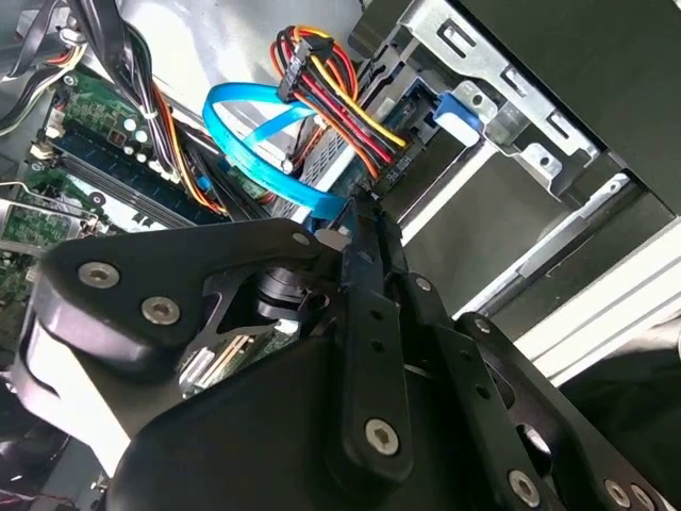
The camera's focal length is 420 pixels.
How distant is the spot at <653, 224> from the spot at <140, 118> (cm)?

Roughly 28.9 cm.

What's the depth to the spot at <152, 217> (cm)?

Roughly 31.5 cm.

What's the distance between the spot at <227, 85> and the spot at <121, 145> (cm)?

Roughly 15.4 cm.

Tell me the distance between the spot at <152, 217> and the spot at <95, 333>. Give it in cm.

Roughly 27.3 cm.

